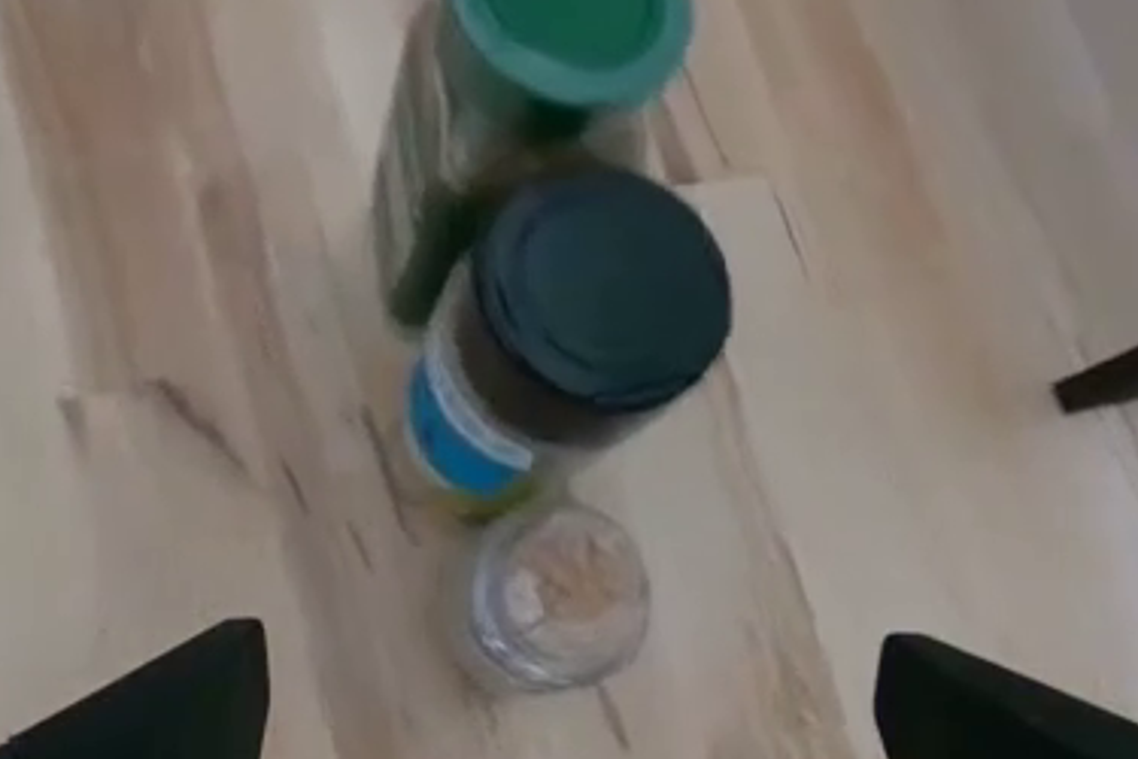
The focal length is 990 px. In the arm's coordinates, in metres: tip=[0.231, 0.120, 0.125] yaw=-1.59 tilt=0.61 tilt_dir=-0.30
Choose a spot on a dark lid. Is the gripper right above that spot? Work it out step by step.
Dark lid: at (599, 265)
Going straight down, the gripper lands at: (422, 701)
Gap right in the picture ≈ 0.015 m
Gap up in the picture ≈ 0.066 m
Picture right, in the arm's axes = (cos(yaw), sin(yaw)) = (cos(-1.59), sin(-1.59)) = (-0.019, -1.000)
Picture up, in the arm's axes = (-sin(yaw), cos(yaw)) = (1.000, -0.019)
Move = gap right × picture right + gap up × picture up = 0.015 × (-0.019, -1.000) + 0.066 × (1.000, -0.019) = (0.066, -0.016) m
Goal = tip + move = (0.231, 0.120) + (0.066, -0.016) = (0.297, 0.104) m
Length of the move = √(0.066² + (-0.016)²) = 0.068 m
Lined up (within 0.02 m)? 0.068 ≥ 0.02, so no
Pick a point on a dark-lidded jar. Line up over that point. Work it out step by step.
Dark-lidded jar: at (581, 326)
Going straight down, the gripper lands at: (422, 701)
Gap right in the picture ≈ 0.011 m
Gap up in the picture ≈ 0.055 m
Picture right, in the arm's axes = (cos(yaw), sin(yaw)) = (cos(-1.59), sin(-1.59)) = (-0.019, -1.000)
Picture up, in the arm's axes = (-sin(yaw), cos(yaw)) = (1.000, -0.019)
Move = gap right × picture right + gap up × picture up = 0.011 × (-0.019, -1.000) + 0.055 × (1.000, -0.019) = (0.055, -0.012) m
Goal = tip + move = (0.231, 0.120) + (0.055, -0.012) = (0.286, 0.108) m
Length of the move = √(0.055² + (-0.012)²) = 0.056 m
Lined up already (within 0.02 m)? 0.056 ≥ 0.02, so no
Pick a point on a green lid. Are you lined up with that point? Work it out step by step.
Green lid: at (575, 13)
Going straight down, the gripper lands at: (422, 701)
Gap right in the picture ≈ 0.011 m
Gap up in the picture ≈ 0.112 m
Picture right, in the arm's axes = (cos(yaw), sin(yaw)) = (cos(-1.59), sin(-1.59)) = (-0.019, -1.000)
Picture up, in the arm's axes = (-sin(yaw), cos(yaw)) = (1.000, -0.019)
Move = gap right × picture right + gap up × picture up = 0.011 × (-0.019, -1.000) + 0.112 × (1.000, -0.019) = (0.112, -0.013) m
Goal = tip + move = (0.231, 0.120) + (0.112, -0.013) = (0.343, 0.107) m
Length of the move = √(0.112² + (-0.013)²) = 0.113 m
Lined up (within 0.02 m)? 0.113 ≥ 0.02, so no
